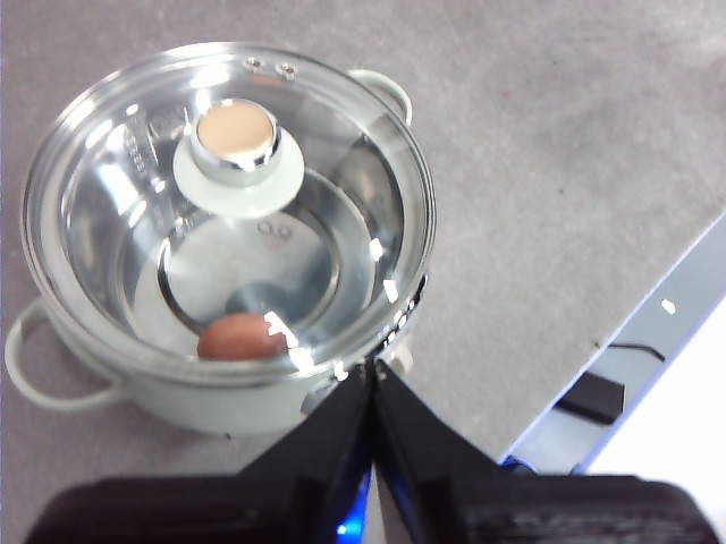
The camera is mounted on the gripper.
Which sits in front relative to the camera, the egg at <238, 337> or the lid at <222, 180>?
the lid
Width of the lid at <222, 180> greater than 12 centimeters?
yes
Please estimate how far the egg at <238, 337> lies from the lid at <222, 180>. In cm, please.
10.8 centimeters
